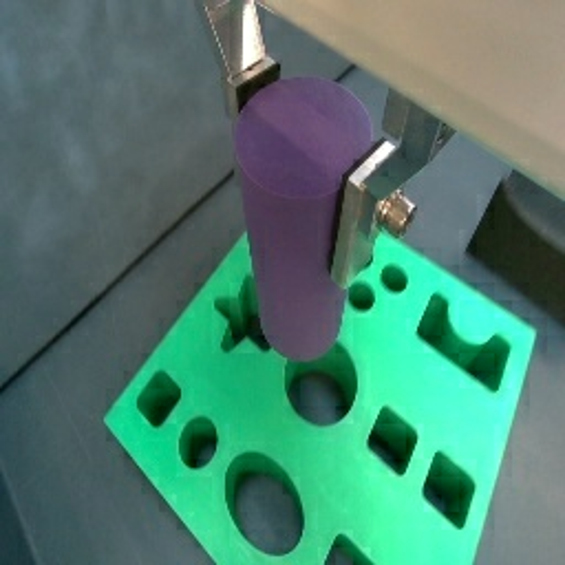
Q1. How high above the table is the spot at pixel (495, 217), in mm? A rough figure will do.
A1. around 45 mm

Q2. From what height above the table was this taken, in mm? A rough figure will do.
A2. around 284 mm

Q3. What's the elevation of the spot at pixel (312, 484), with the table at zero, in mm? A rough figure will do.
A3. around 48 mm

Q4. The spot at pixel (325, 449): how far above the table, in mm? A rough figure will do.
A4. around 48 mm

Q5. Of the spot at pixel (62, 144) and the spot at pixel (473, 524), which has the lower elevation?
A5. the spot at pixel (473, 524)

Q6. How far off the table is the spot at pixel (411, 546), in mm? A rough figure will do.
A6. around 48 mm

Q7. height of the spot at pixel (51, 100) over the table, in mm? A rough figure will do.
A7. around 107 mm

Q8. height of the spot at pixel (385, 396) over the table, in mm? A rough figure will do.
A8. around 48 mm

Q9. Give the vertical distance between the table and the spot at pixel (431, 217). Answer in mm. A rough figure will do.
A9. around 0 mm

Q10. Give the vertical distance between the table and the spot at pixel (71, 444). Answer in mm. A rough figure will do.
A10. around 0 mm

